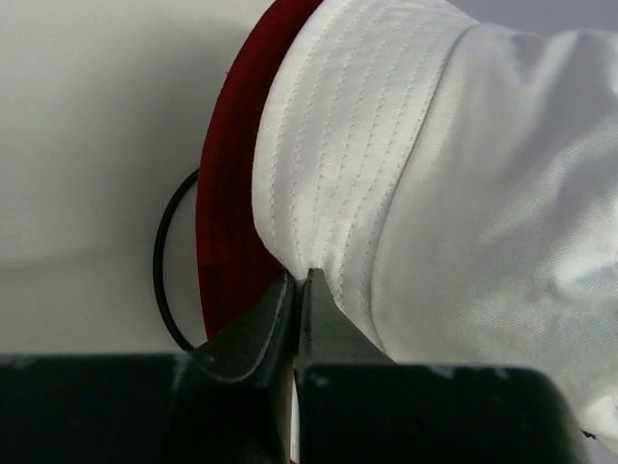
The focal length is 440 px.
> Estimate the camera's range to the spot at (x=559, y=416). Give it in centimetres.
About 3.0cm.
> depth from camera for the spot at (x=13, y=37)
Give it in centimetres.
I'd estimate 19.5cm.
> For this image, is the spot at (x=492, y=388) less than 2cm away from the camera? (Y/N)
N
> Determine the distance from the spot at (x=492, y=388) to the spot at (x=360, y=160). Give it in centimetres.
It comes to 11.1cm.
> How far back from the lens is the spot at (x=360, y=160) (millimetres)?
Somewhere near 137mm.
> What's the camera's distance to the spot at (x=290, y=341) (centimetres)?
Looks like 8.5cm.
